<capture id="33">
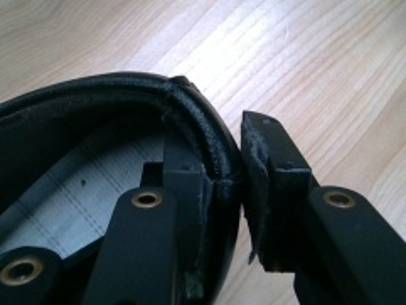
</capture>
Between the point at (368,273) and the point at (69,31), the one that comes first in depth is the point at (368,273).
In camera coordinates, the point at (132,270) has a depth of 6 centimeters.
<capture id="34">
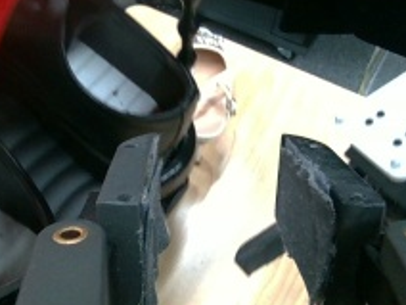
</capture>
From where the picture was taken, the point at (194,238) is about 42 centimeters away.
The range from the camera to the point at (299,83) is 57 centimeters.
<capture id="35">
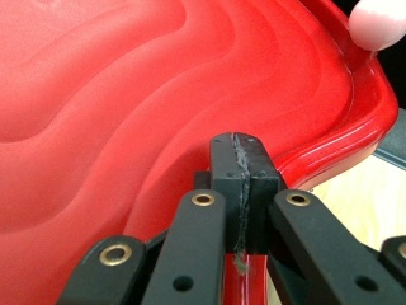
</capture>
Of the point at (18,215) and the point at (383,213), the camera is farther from the point at (383,213).
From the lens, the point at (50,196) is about 14 centimeters away.
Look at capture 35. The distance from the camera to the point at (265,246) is 9 centimeters.
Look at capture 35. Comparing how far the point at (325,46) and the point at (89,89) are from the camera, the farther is the point at (325,46).
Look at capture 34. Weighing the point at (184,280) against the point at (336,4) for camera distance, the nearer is the point at (184,280).
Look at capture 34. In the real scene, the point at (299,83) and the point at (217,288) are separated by 31 centimeters, point to point.
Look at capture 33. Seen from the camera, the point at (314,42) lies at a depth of 21 centimeters.
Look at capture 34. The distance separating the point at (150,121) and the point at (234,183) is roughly 19 centimeters.
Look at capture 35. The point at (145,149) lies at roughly 16 centimeters from the camera.
